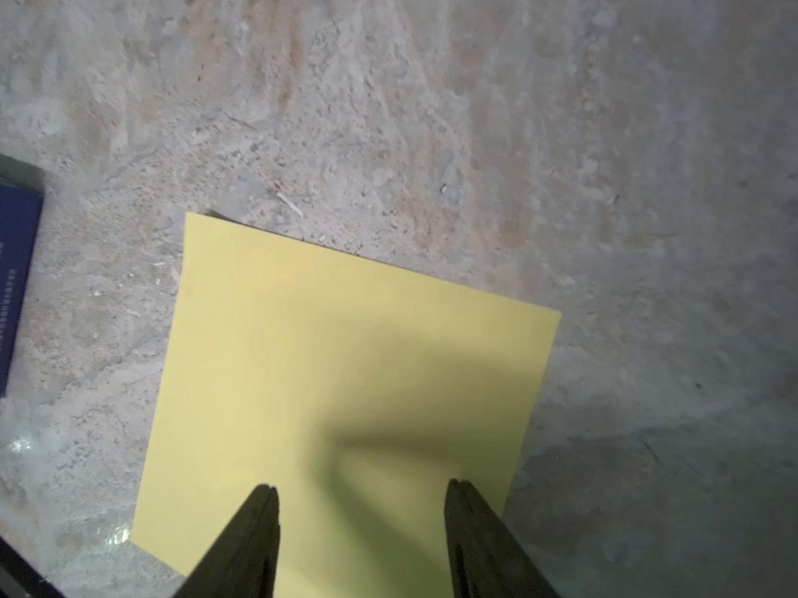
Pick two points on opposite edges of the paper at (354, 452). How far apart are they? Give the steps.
Physical size ≈ 11.8 cm
Endpoints: (158, 399), (508, 494)
Apparent size = √((508 - 158)² + (494 - 399)²) = 363 px
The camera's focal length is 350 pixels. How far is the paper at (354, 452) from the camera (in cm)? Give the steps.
Depth = focal length × physical size / apparent size = 350 × 11.8 / 363 = 11.4 cm
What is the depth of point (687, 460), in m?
0.085
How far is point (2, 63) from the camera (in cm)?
15.7
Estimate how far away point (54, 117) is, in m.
0.147
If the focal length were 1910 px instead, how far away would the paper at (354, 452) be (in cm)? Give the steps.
Depth = focal length × physical size / apparent size = 1910 × 11.8 / 363 = 62.1 cm
